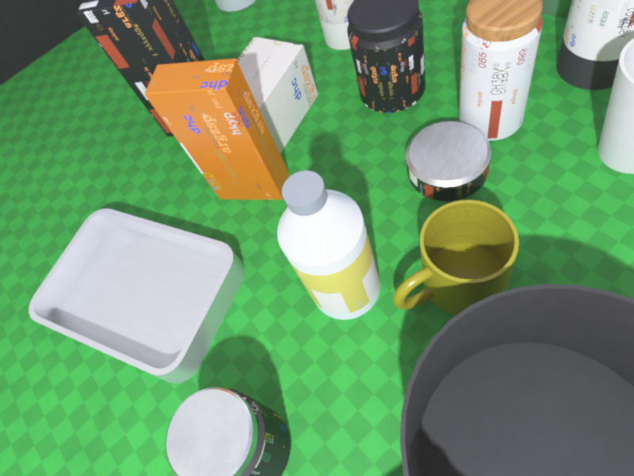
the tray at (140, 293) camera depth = 52.4 cm
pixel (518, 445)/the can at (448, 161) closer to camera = Pixel (518, 445)
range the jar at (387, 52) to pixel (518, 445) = 38.2 cm
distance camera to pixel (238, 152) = 47.8 cm
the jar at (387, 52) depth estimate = 49.0 cm
